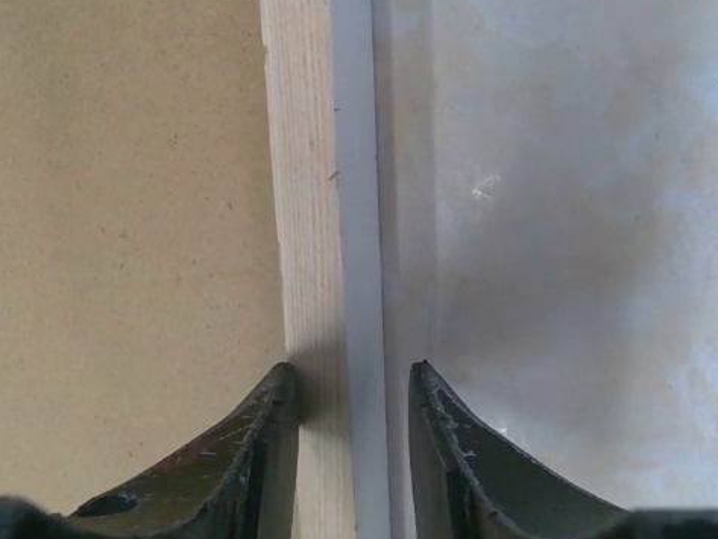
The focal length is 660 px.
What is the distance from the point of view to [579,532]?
0.06 metres

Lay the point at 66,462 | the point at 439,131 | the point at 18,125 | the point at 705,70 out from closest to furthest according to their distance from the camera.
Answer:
the point at 705,70 < the point at 439,131 < the point at 18,125 < the point at 66,462

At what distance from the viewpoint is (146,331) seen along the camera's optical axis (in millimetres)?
186

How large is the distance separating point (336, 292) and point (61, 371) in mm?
114

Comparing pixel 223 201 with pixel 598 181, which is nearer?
pixel 598 181

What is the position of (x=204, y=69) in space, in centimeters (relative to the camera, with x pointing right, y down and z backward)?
(-3.7, -4.8, -15.9)

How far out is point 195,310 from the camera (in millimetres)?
177

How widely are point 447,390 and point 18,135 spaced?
0.14 meters

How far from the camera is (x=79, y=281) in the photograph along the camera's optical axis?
19.2 cm

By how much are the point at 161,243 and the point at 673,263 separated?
12.5cm

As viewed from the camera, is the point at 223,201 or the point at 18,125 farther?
the point at 18,125

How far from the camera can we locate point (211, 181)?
16.5 centimetres

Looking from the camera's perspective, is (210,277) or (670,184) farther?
(210,277)

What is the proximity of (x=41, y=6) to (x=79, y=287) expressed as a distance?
0.250ft

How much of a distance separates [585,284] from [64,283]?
14.6 centimetres

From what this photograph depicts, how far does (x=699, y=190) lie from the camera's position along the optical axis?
122mm

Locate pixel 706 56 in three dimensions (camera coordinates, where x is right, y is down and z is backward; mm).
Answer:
(63, -38, -117)

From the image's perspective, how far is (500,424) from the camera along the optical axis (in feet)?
0.49

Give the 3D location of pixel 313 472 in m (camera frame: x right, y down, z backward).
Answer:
(-0.010, 0.047, -0.149)

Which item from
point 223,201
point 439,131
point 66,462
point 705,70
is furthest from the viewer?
point 66,462

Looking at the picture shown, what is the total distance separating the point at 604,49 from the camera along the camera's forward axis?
0.12m

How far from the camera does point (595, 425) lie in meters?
0.14

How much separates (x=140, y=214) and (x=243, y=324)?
41 millimetres
